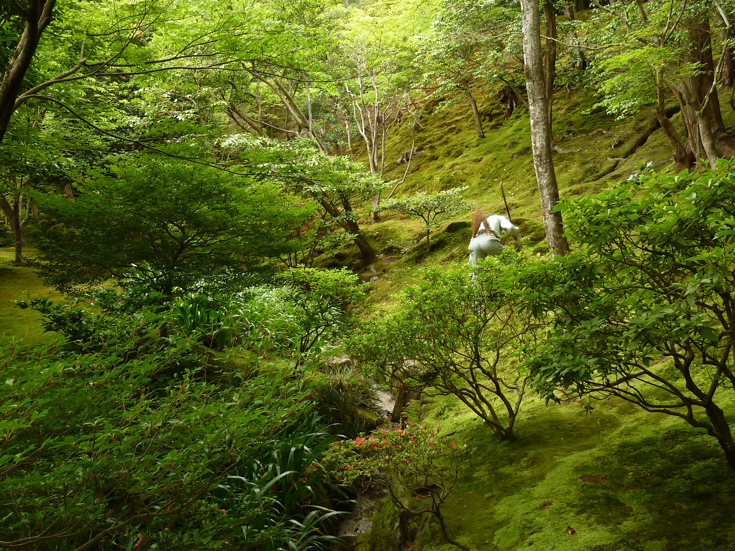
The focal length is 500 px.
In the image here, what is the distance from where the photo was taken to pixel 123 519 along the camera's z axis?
2.64 m

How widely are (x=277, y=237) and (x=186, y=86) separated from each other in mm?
8257

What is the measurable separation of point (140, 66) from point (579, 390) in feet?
16.4

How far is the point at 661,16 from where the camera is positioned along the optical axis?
27.9 ft

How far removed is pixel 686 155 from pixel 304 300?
8079 millimetres

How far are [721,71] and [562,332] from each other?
36.1 ft

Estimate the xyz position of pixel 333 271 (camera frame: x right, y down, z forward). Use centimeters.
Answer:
(-46, -5, 638)

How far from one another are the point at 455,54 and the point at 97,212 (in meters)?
11.9

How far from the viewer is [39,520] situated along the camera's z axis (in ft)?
7.12

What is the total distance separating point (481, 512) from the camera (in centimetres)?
352

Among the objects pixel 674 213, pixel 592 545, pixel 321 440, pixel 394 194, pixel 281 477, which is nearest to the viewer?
pixel 674 213

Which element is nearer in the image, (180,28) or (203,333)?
(203,333)

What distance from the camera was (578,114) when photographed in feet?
49.7

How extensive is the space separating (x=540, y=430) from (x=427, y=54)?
40.5ft

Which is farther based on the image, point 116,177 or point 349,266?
point 349,266

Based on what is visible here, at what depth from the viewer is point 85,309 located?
5701mm

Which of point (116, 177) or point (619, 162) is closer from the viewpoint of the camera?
point (116, 177)

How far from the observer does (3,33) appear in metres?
6.22

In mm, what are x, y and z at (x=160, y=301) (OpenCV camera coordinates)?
(-2705, 338, 6297)

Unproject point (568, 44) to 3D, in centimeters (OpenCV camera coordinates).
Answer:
(460, -534, 1177)

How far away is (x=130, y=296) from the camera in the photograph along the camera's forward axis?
6.19m

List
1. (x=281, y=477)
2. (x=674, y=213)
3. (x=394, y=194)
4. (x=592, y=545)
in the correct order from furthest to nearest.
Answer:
(x=394, y=194) > (x=281, y=477) > (x=592, y=545) > (x=674, y=213)

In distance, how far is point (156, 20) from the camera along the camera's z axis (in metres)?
5.09
